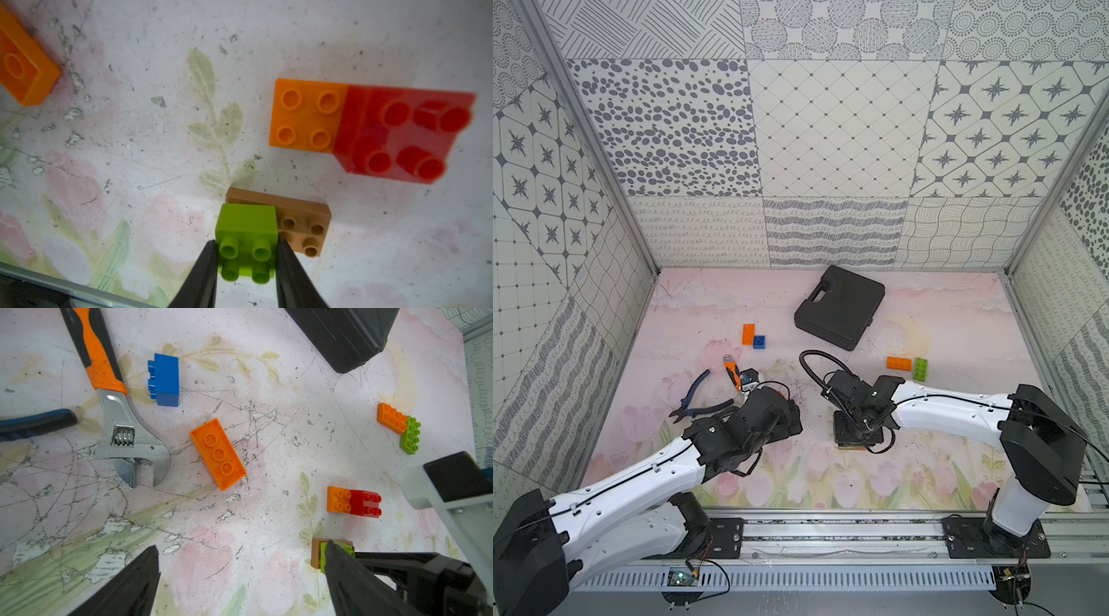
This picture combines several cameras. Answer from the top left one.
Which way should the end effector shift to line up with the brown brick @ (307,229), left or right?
Right

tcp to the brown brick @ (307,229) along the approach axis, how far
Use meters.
About 0.010 m

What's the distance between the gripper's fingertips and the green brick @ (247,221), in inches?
About 0.6 in

